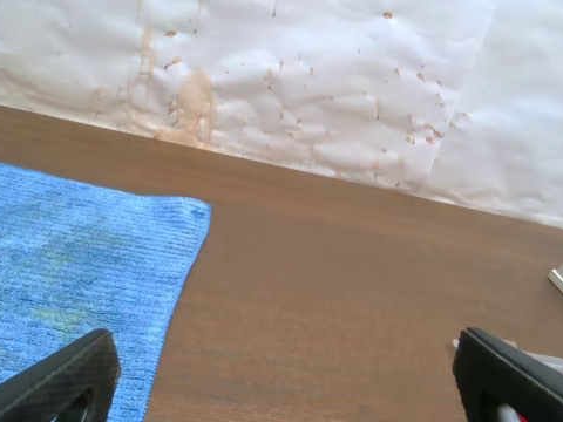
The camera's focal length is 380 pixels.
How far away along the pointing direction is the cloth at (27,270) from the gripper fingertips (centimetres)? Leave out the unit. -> 17.1
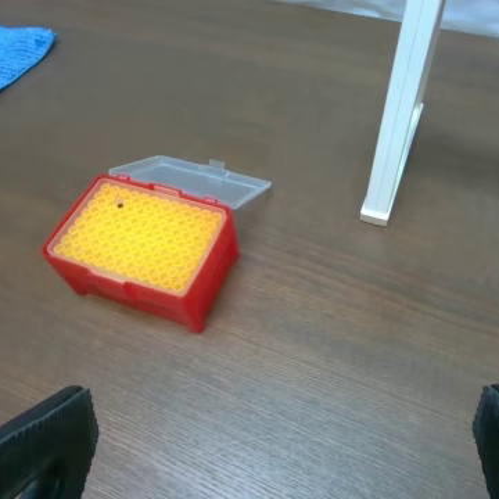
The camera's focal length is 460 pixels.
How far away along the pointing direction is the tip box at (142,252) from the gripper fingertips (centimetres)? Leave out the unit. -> 21.6
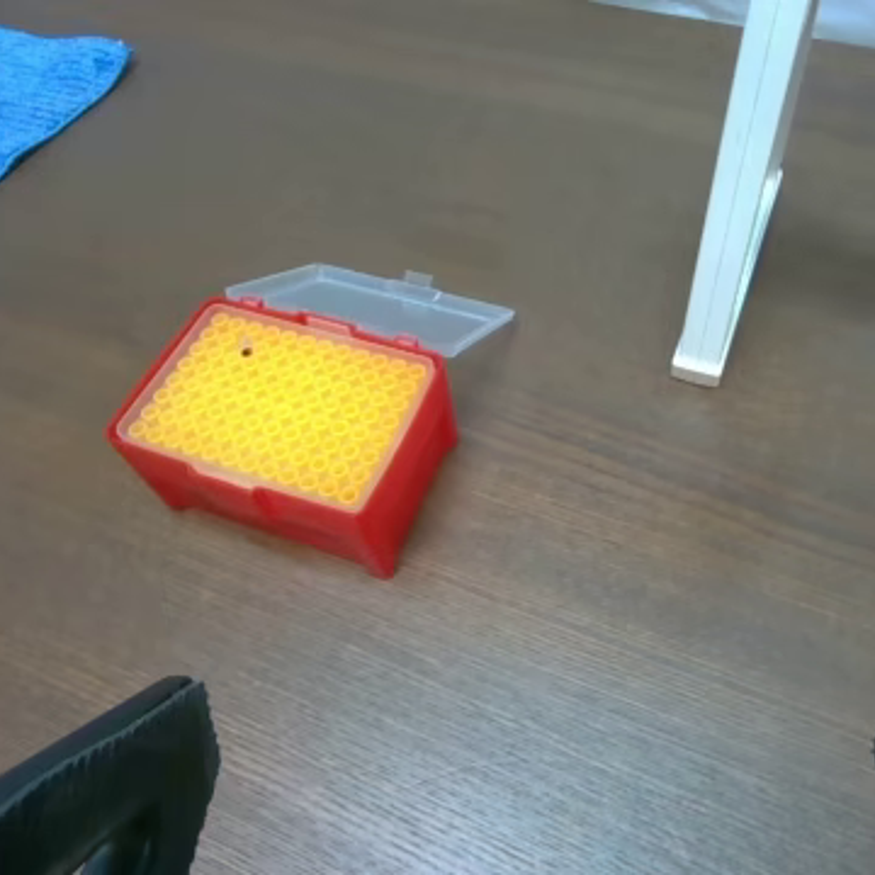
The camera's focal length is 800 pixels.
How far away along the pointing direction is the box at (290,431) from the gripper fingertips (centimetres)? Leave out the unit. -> 21.7
